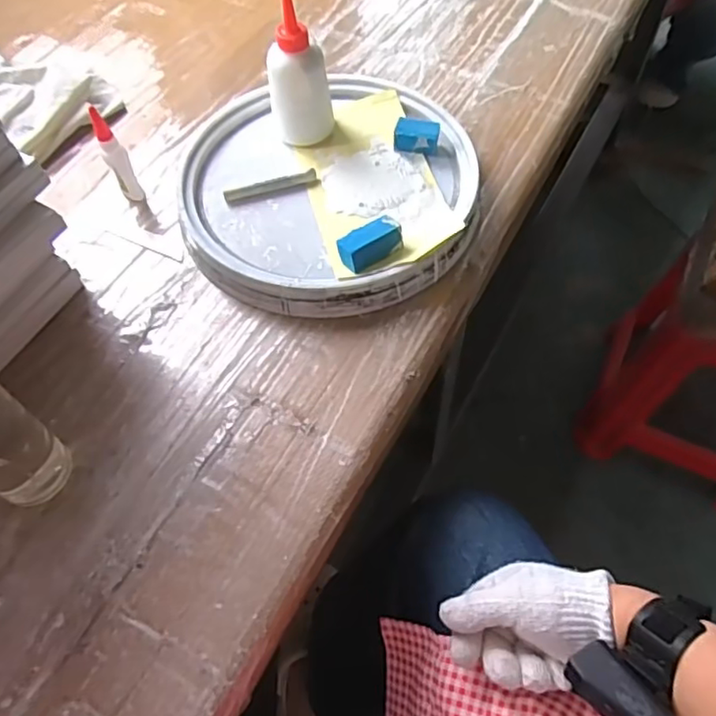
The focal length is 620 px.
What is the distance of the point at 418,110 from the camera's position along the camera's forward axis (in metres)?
0.661

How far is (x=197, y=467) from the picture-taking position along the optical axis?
0.496 meters

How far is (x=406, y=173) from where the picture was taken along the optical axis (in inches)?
24.46

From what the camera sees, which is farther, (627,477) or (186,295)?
(627,477)

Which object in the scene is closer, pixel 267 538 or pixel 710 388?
pixel 267 538

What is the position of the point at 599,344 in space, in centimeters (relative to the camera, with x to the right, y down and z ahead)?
(54.6, -3.0, 140.3)

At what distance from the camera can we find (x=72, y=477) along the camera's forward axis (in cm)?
49.8

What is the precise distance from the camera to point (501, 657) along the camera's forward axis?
1.460 feet

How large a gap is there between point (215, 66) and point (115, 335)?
0.389 m

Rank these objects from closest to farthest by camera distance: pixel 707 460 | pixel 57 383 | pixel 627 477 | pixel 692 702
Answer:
pixel 692 702, pixel 57 383, pixel 707 460, pixel 627 477

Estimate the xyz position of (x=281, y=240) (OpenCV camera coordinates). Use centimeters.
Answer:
(-7.2, -11.1, 58.9)

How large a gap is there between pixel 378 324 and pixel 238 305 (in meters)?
0.132

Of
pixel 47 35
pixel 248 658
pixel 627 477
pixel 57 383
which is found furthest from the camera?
pixel 627 477

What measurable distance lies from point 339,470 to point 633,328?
0.993 meters

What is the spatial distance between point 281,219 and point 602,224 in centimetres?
123.6

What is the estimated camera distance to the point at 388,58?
75.6 cm

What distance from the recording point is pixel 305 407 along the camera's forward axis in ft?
1.702

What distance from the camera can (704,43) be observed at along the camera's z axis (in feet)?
5.368

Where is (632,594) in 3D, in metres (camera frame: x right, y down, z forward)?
(0.188, 0.162, 0.425)

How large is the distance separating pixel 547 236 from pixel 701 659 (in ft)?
3.575

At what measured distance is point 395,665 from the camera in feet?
1.857

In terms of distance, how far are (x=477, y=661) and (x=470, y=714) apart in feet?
0.159

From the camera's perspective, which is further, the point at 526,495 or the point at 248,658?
the point at 526,495
